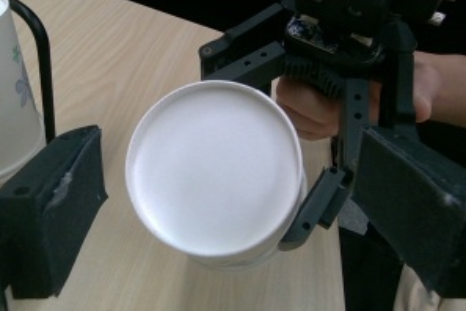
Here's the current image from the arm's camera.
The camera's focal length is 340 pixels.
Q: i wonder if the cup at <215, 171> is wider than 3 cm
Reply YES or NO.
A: YES
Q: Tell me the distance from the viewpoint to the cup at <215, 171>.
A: 4.0 in
